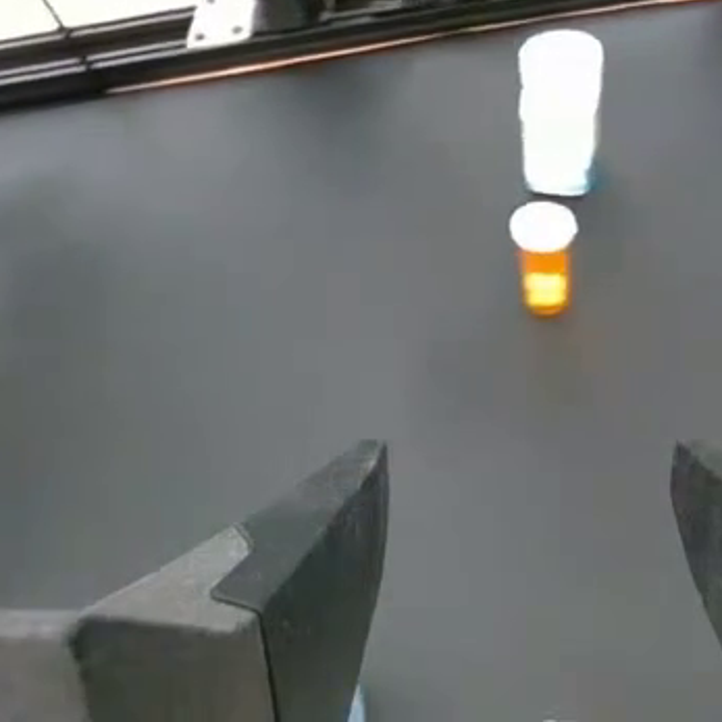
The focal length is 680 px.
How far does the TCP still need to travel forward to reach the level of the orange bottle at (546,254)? about 22.4 cm
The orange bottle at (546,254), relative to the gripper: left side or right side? right
